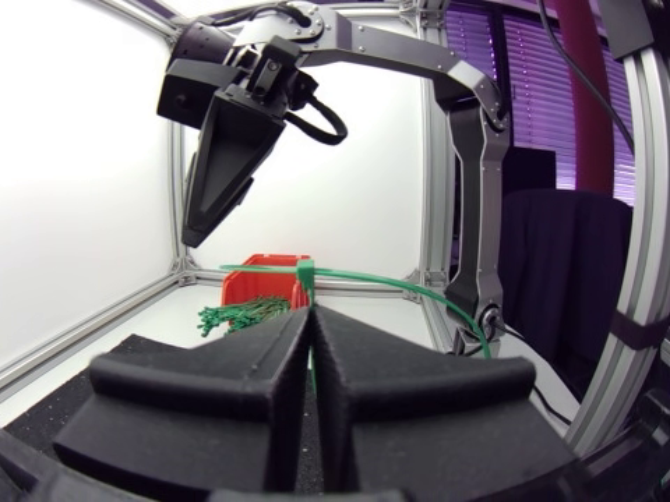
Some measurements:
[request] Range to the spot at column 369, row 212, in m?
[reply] 0.660m, roughly.
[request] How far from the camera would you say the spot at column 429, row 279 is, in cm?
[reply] Somewhere near 71.6cm.
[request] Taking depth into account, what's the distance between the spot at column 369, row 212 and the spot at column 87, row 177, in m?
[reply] Estimated: 0.588m.
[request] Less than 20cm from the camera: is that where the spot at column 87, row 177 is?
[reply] No.
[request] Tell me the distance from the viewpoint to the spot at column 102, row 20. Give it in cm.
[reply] It's 37.9cm away.
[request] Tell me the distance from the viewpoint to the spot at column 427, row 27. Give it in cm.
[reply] That's 53.7cm.
